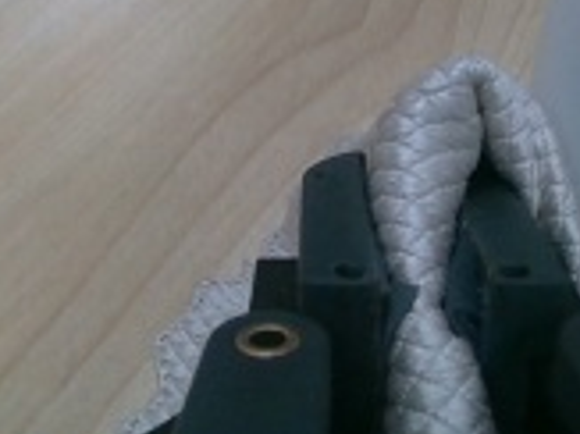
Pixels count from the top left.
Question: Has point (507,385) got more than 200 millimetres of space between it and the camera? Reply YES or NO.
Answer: NO

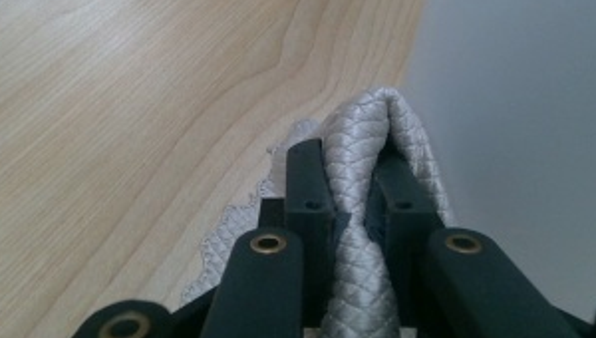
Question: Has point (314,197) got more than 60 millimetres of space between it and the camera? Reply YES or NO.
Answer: YES

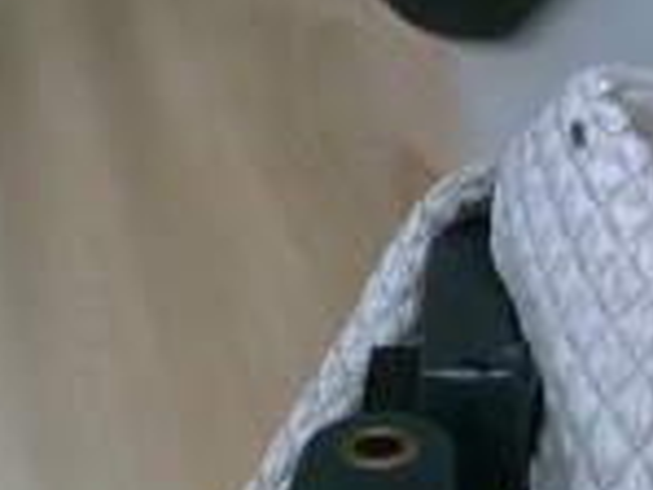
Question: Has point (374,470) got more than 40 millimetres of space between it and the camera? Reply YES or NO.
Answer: YES

